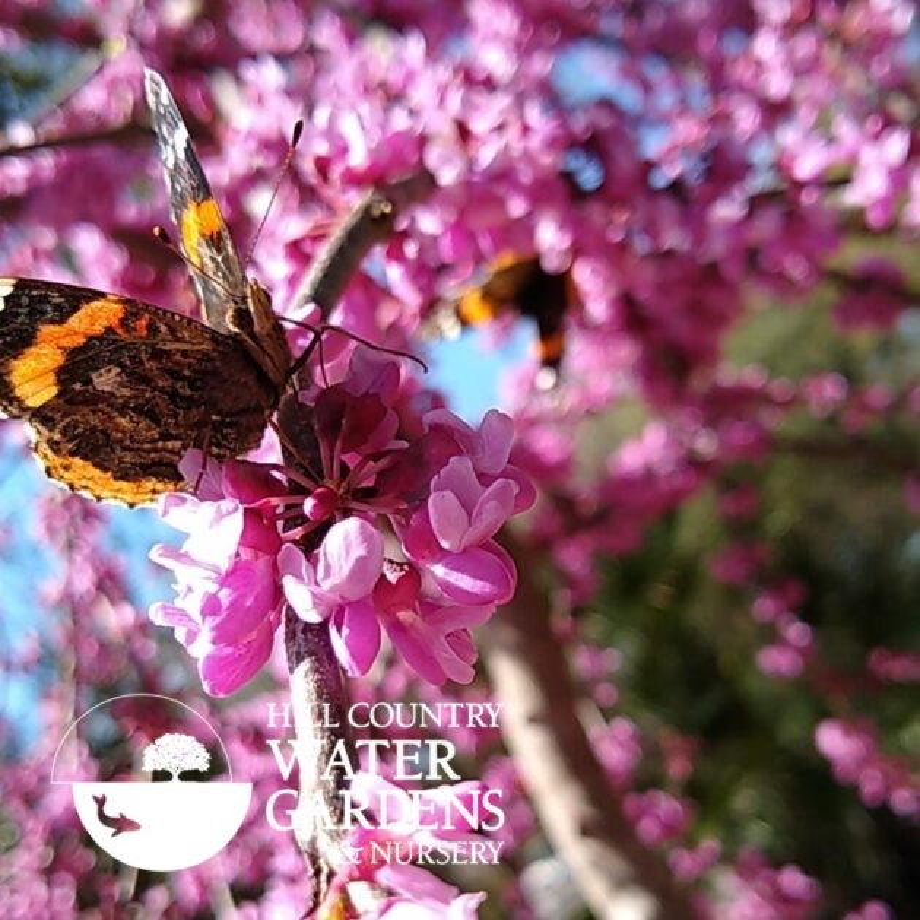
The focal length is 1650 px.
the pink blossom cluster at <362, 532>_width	0.03 m.
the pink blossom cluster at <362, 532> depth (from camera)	0.13 m.
